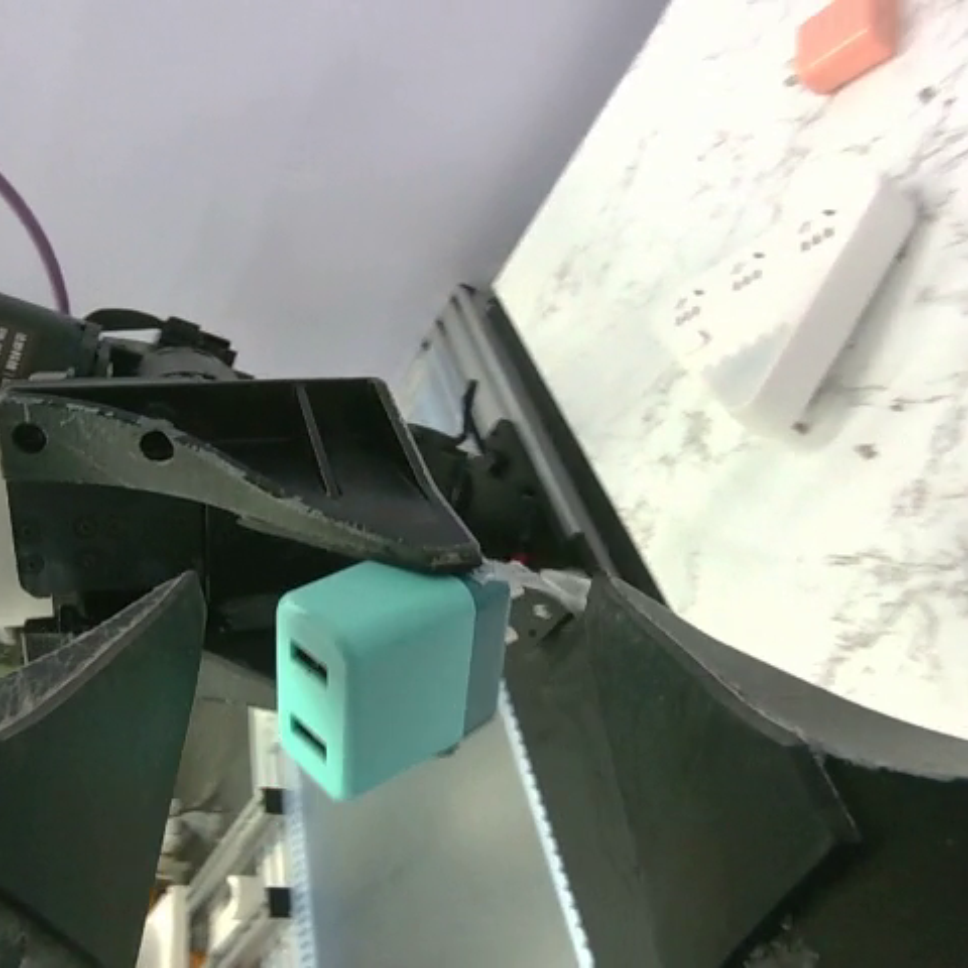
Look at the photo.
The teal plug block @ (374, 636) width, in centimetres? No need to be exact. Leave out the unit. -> 4
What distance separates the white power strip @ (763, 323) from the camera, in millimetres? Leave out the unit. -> 400
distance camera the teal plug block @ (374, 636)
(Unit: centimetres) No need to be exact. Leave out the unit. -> 14
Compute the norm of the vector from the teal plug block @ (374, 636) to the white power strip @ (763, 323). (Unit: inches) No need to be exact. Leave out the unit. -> 13
